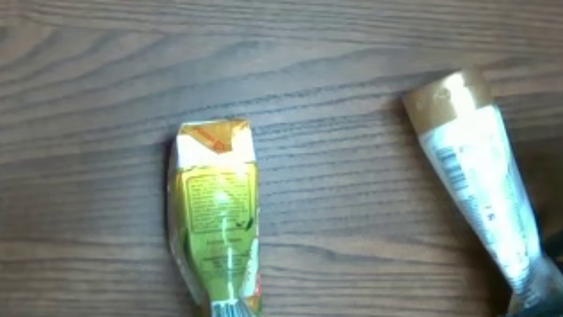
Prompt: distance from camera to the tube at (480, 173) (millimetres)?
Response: 334

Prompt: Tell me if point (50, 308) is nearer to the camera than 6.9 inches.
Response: No.

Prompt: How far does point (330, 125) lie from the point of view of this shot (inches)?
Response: 14.4

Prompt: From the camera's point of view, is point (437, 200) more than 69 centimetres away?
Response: No.

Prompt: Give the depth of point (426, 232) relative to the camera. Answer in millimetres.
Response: 374

